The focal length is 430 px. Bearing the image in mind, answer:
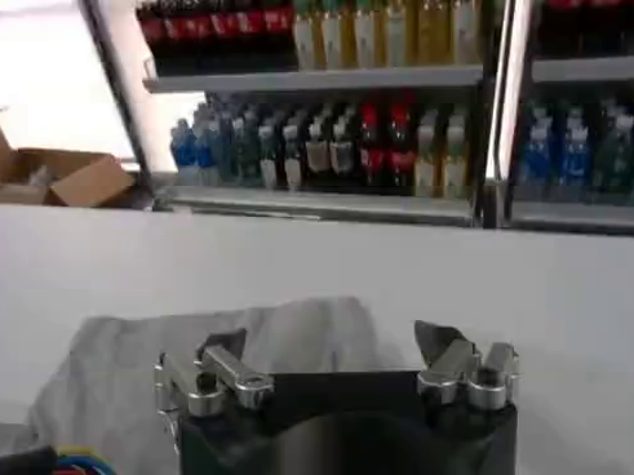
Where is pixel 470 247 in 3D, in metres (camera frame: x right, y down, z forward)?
(0.106, 0.007, 0.292)

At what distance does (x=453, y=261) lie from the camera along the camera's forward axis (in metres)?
0.281

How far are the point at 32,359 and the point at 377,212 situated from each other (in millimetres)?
910

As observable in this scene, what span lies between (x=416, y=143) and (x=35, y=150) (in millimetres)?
2103

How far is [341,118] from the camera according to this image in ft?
3.785

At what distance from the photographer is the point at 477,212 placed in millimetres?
1026

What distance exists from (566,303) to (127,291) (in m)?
0.278

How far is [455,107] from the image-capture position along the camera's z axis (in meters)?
1.131

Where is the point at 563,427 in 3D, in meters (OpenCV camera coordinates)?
(0.107, 0.082, 0.180)

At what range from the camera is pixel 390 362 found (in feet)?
0.721

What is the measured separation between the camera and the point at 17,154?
227.9cm

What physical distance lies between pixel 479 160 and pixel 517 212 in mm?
148

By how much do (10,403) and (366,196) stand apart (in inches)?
38.14

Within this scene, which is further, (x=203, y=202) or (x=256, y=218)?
(x=203, y=202)

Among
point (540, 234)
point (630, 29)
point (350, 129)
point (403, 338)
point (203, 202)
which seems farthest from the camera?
point (203, 202)

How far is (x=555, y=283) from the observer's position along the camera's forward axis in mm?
253

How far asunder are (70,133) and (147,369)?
240.4 centimetres

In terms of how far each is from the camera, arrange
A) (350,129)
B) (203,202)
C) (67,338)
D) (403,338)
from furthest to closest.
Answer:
(203,202) > (350,129) > (67,338) > (403,338)

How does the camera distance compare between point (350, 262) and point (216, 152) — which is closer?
point (350, 262)

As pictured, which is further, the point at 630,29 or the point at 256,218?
the point at 630,29

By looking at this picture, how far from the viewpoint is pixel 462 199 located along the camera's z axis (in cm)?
108.2

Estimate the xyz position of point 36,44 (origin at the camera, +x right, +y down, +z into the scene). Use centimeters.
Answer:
(-129.7, -89.2, 199.3)

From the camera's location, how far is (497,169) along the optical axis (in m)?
0.948
